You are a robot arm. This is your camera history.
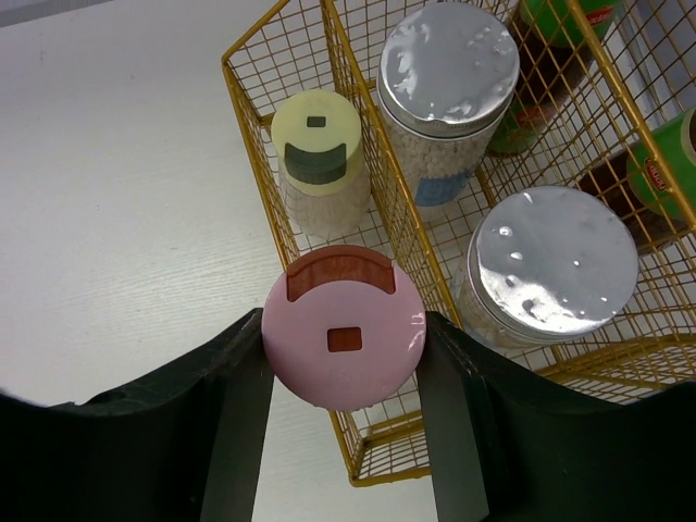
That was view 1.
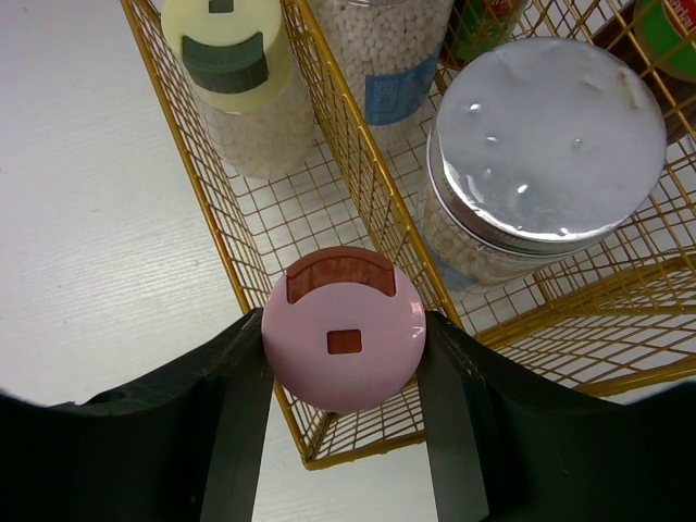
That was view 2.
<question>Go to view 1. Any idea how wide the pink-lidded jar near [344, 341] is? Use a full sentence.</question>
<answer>The physical width of the pink-lidded jar near [344, 341] comes out to 0.045 m.</answer>
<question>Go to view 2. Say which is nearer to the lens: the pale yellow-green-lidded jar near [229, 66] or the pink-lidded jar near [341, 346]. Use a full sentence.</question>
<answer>The nearer to the camera, of the pale yellow-green-lidded jar near [229, 66] and the pink-lidded jar near [341, 346], is the pink-lidded jar.</answer>
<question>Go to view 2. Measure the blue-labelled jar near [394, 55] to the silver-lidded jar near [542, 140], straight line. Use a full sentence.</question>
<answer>Between the blue-labelled jar near [394, 55] and the silver-lidded jar near [542, 140], the distance is 0.079 m.</answer>
